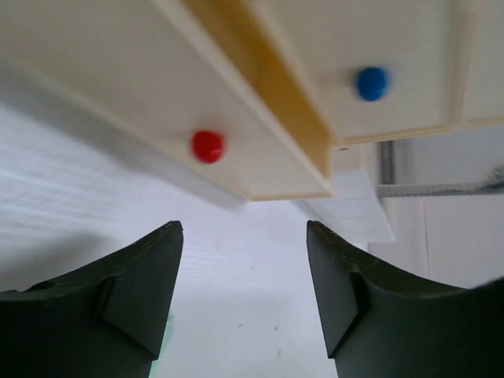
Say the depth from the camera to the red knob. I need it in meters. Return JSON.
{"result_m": 0.163}
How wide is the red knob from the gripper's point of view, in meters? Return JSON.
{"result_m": 0.017}
